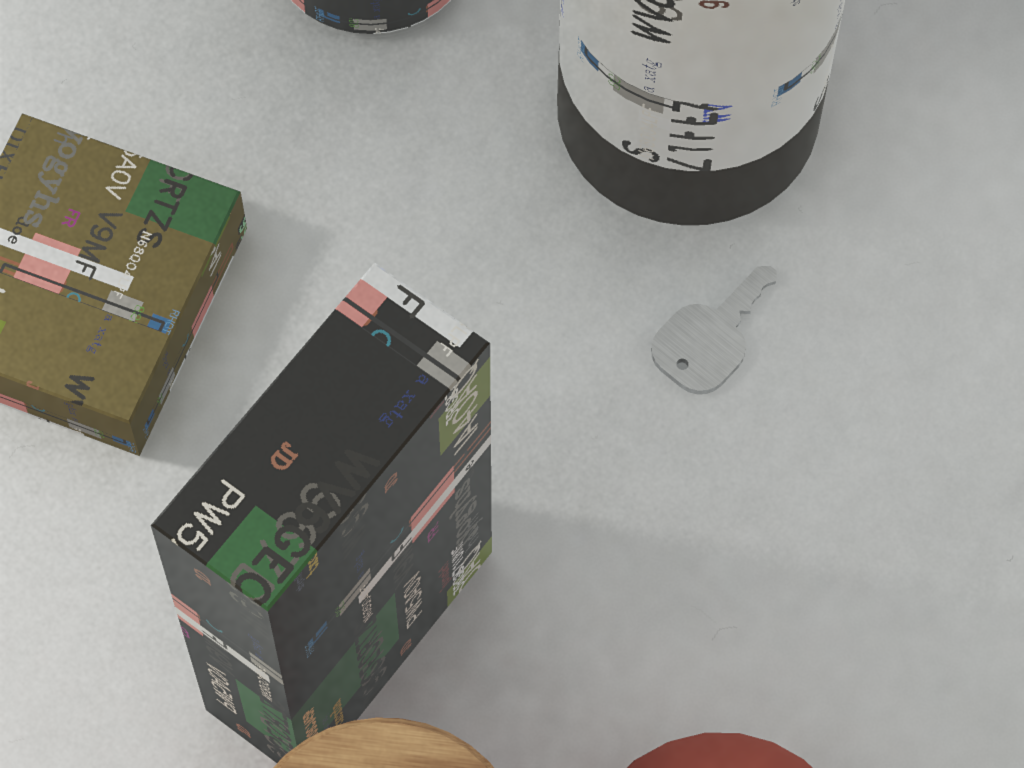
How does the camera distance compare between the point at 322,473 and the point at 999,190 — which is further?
the point at 999,190

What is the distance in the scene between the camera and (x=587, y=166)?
102.3cm

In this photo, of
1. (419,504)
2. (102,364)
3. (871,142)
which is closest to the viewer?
(419,504)

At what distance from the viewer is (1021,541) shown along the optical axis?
3.228 feet

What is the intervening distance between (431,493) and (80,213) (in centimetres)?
18.9

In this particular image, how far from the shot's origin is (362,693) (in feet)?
3.100

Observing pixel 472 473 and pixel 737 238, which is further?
pixel 737 238

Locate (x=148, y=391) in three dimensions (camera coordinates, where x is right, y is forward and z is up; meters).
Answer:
(-0.114, 0.976, -0.002)

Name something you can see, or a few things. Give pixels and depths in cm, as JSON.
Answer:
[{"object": "key", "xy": [708, 337], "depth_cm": 100.7}]

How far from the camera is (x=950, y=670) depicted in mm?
967

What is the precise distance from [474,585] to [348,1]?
7.88 inches

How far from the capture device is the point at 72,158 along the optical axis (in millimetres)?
1003

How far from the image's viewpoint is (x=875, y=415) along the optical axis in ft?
3.282

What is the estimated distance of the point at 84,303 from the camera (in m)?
0.983

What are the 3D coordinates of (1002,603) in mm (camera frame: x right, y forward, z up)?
(153, 976, -69)

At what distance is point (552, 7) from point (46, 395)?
222 mm

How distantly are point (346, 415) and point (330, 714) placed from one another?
0.139 metres

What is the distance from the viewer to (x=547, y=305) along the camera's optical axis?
1.015 m
